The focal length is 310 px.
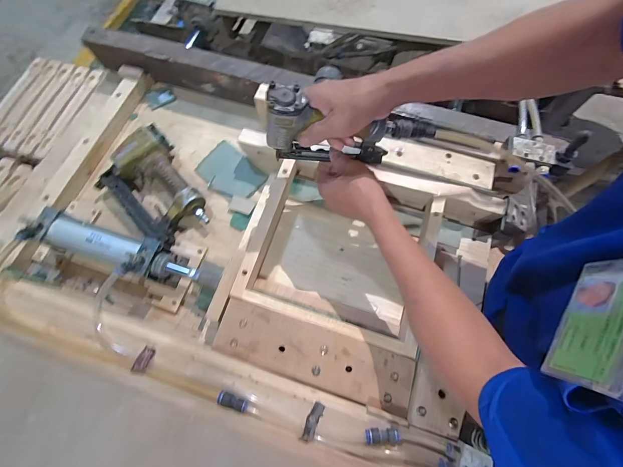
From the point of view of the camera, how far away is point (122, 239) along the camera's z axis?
0.50m

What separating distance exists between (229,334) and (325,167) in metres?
0.30

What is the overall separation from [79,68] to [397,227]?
72.43 inches

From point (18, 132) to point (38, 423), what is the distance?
156.9 cm

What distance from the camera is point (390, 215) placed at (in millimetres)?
401

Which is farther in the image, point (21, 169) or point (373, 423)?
point (21, 169)

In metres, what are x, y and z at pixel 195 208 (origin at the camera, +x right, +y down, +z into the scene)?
(-0.217, -0.046, 0.575)

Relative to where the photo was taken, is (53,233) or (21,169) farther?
(21,169)

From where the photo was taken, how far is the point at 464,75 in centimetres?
34.8

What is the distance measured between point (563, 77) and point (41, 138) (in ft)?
5.84

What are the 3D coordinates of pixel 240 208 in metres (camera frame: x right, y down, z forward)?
(-0.135, -0.048, 0.590)

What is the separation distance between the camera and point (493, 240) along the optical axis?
1.891ft

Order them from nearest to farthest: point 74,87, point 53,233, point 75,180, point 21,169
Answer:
point 53,233 < point 75,180 < point 21,169 < point 74,87

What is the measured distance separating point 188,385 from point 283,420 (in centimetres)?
13.3

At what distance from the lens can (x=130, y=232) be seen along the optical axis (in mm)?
578

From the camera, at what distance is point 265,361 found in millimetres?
435

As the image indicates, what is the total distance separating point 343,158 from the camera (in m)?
0.46

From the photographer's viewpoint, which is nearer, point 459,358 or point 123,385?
point 459,358

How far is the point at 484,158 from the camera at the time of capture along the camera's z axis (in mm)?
544

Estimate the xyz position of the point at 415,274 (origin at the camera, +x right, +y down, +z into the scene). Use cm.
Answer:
(12.3, 4.9, 36.5)

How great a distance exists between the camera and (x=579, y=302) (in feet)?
0.82

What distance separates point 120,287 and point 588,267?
25.19 inches

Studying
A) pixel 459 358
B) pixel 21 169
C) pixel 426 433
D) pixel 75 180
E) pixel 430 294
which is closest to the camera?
pixel 459 358
